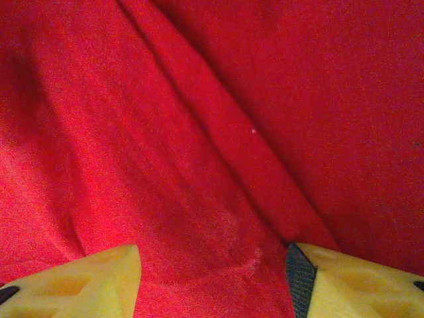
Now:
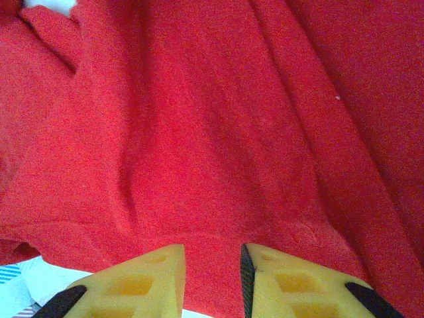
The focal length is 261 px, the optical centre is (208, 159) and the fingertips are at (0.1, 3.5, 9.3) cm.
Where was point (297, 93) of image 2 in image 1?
[210, 127]
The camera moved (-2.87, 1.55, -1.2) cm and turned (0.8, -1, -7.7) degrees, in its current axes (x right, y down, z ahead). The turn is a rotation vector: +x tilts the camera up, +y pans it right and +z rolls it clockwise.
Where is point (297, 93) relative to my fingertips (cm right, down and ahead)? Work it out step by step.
In image 1: (210, 127)
Lens distortion: small
Corrected for the turn = (210, 127) rotated by (-0.8, 1, 7.7) degrees = (219, 132)
Disparity in x = 219 - 297 = -78 px
Pixels from centre = 219 - 208 = 11 px
Depth = (focal length × move right - pixels from centre × move ahead) / disparity = (261 × (-2.87) - 11 × (-1.2)) / (-78) = (-749.07 - (-13.2)) / (-78) = -735.87 / (-78) = 9.4 cm
Right of the camera = (x - centre x) × depth / focal length = (297 - 208) × 9.4 / 261 = 3.2 cm
Down from the camera = (y - centre y) × depth / focal length = (93 - 159) × 9.4 / 261 = -2.4 cm
From the fingertips = (right, down, depth) - fingertips = (3.2, -2.4, 9.4) - (0.1, 3.5, 9.3) = (3.1, -5.9, 0.1) cm
If I closed now, would that point be between the fingertips? no
